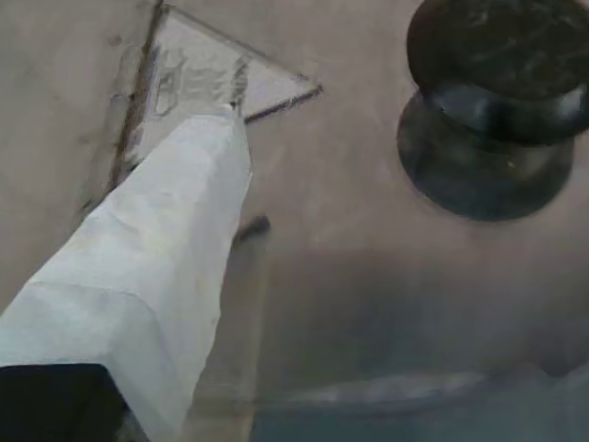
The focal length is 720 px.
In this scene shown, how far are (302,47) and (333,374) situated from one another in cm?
7.6

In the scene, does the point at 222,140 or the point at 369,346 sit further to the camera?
the point at 369,346

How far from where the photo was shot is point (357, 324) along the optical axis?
14.0 cm

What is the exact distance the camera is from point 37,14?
17.5 cm

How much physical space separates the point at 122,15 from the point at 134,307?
0.12m

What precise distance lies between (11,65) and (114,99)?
0.081 ft

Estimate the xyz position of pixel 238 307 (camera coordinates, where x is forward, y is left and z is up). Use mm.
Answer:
(142, 10, -16)

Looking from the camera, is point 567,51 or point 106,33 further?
point 106,33

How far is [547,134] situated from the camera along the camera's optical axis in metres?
0.13

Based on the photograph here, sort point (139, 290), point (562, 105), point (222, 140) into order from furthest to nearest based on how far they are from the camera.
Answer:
point (562, 105) → point (222, 140) → point (139, 290)

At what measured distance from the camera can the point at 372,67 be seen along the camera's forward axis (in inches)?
6.45

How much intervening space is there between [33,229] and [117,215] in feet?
0.25

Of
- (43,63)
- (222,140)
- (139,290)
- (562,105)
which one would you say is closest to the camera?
(139,290)

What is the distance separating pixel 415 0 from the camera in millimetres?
173

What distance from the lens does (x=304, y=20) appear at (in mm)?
171

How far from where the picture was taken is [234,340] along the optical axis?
0.14 meters

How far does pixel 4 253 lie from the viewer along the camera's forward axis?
0.483ft

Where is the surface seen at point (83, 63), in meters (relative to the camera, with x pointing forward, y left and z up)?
(0.168, 0.046, 0.035)

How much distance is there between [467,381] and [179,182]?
0.245ft

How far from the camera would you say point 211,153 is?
90 mm

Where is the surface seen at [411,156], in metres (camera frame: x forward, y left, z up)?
(0.152, -0.025, 0.014)

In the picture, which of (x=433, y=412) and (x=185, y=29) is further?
(x=185, y=29)
